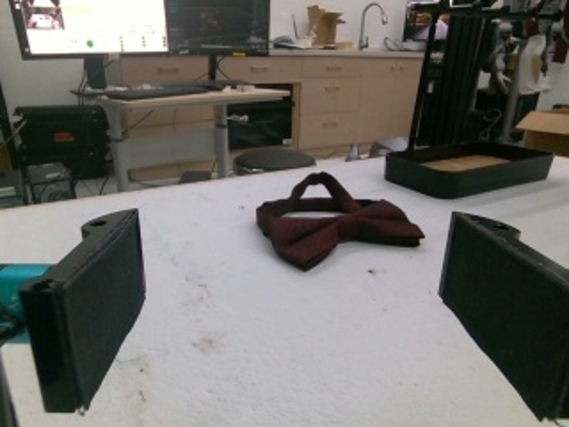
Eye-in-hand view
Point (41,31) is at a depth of 1.33 meters.
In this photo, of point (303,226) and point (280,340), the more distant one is point (303,226).
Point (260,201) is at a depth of 0.39 meters.
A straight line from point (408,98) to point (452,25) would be 0.62 meters long.
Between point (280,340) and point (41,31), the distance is 1.61 meters.
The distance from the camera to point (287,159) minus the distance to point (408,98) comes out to -1.94 meters.
